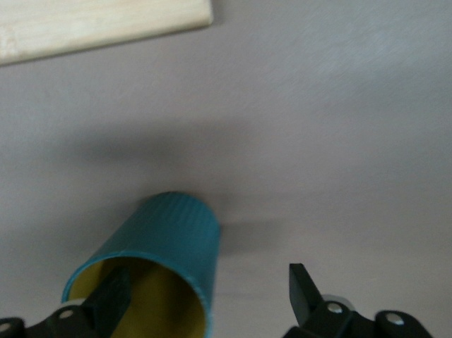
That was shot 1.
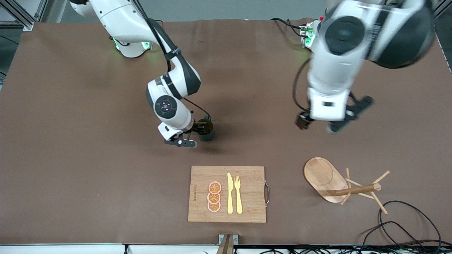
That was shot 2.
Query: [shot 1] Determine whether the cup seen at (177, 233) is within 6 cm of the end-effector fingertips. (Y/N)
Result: Y
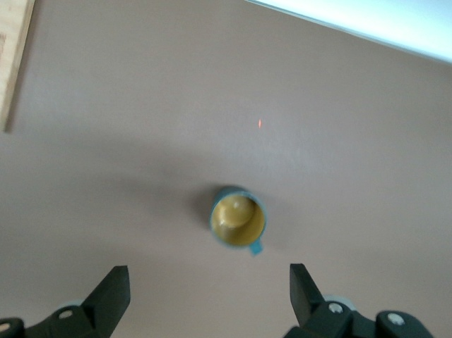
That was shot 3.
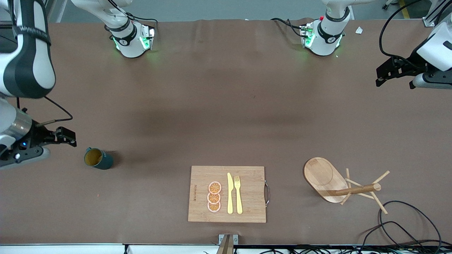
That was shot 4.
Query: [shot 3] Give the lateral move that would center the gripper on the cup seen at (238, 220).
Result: 3.2 cm right
